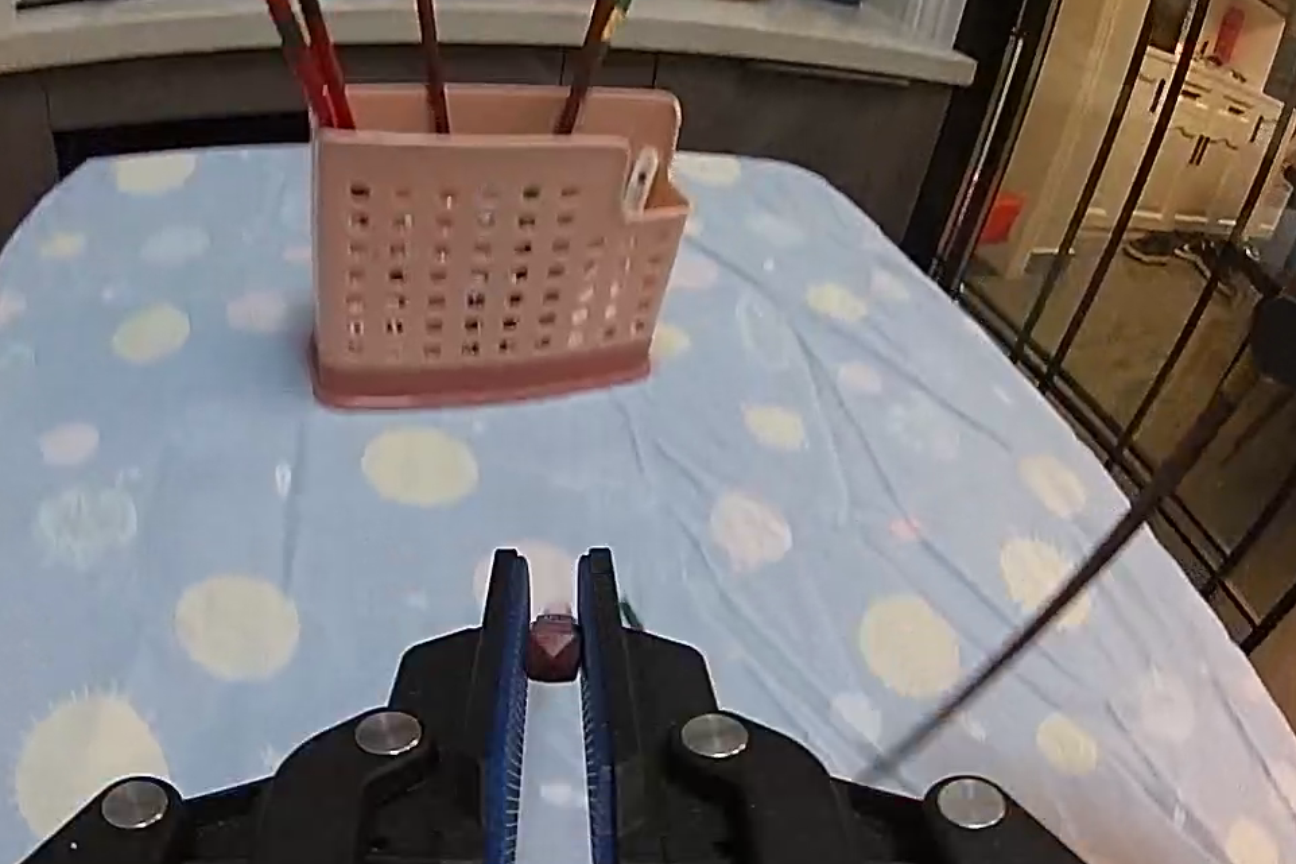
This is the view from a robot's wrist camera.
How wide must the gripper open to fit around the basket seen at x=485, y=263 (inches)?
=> 7.0 inches or so.
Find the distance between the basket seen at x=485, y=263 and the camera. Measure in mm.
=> I'd say 380 millimeters.
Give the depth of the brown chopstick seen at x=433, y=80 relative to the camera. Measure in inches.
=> 14.9 inches.
